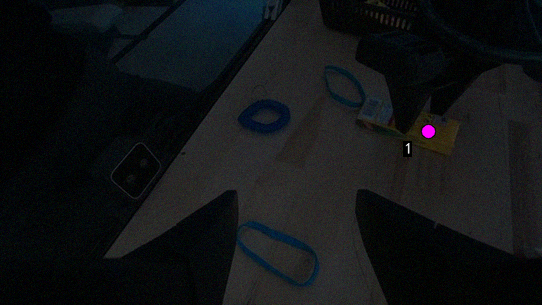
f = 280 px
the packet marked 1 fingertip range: 9 inches
